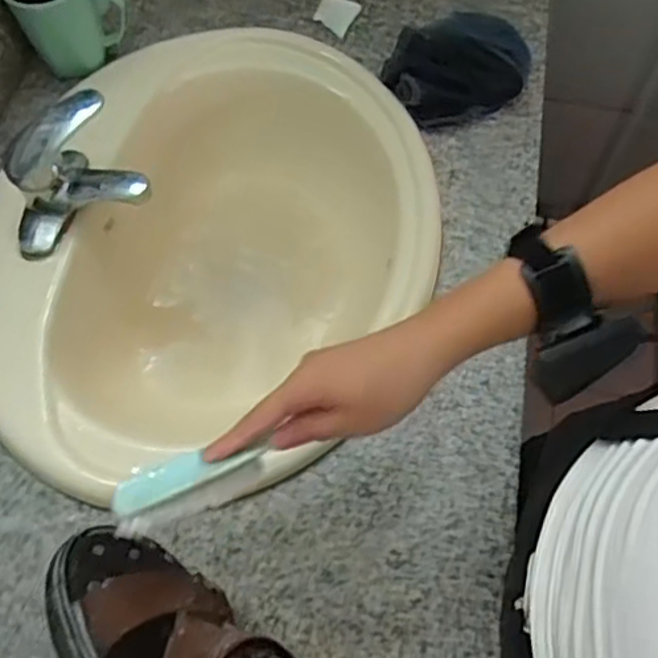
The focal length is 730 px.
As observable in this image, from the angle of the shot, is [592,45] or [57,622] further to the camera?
[592,45]

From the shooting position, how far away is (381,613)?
1.939ft

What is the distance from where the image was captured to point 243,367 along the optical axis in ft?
2.665

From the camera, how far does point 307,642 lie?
588mm

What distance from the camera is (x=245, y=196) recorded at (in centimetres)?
84.1

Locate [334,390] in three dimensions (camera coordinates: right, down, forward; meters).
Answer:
(0.004, 0.037, 0.459)

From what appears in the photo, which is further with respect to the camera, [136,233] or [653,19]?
[653,19]

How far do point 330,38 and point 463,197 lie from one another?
0.257 meters

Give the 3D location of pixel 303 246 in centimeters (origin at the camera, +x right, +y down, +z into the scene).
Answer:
(-2.8, -9.5, 83.7)

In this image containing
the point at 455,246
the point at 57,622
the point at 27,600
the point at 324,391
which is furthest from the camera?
the point at 455,246

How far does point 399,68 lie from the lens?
0.766 m

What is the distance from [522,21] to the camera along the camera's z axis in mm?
820

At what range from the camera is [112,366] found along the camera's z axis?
0.742 metres

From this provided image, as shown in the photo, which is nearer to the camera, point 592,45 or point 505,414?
point 505,414

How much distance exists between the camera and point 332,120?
80.3 cm

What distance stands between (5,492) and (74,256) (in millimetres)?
226

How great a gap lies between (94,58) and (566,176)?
0.835 m

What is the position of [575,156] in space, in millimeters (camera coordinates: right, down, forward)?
(423, -296, 1220)

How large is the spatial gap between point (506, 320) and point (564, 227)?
0.071 m

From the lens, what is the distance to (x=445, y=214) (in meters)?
0.732

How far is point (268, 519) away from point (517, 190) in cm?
40.3

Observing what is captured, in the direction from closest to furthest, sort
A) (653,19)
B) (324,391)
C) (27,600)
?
(324,391) < (27,600) < (653,19)

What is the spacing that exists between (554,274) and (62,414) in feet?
1.454
